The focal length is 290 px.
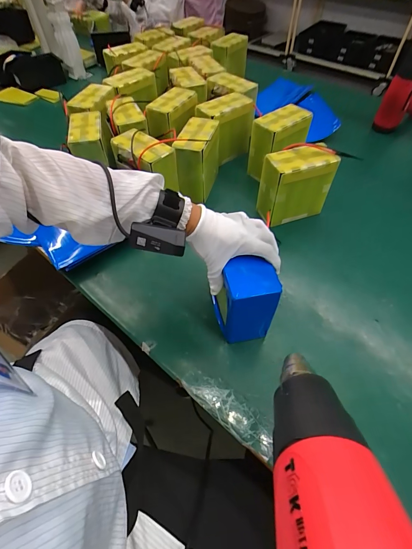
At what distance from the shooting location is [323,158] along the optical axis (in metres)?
0.59

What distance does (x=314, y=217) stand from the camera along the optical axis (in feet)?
2.21

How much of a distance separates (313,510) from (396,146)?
1144 millimetres

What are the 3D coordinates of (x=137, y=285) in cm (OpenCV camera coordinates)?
(-13.7, 2.2, 57.5)

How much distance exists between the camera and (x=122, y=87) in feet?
2.66

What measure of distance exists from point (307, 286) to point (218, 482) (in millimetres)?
373

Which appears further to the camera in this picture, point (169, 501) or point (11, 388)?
point (169, 501)

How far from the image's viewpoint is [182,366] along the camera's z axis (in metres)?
0.48

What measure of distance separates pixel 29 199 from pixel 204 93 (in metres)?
0.72

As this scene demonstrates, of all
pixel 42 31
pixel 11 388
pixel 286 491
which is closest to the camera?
pixel 286 491

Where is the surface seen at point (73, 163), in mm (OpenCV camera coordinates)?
(-154, -128, 334)

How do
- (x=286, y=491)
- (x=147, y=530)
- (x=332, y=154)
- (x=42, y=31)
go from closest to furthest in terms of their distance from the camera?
(x=286, y=491)
(x=147, y=530)
(x=332, y=154)
(x=42, y=31)

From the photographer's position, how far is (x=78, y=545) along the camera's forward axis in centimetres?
21.4

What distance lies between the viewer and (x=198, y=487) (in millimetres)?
448

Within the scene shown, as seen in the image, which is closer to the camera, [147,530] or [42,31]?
[147,530]

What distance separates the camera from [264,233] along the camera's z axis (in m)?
0.44

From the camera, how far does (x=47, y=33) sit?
1054 millimetres

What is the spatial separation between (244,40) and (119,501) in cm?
134.8

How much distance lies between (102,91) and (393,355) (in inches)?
35.95

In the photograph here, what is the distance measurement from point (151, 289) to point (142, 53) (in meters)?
0.89

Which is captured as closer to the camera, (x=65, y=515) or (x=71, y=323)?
(x=65, y=515)

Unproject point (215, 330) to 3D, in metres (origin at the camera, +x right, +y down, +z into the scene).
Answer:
(0.017, 0.101, 0.519)

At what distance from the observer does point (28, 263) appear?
107.0cm
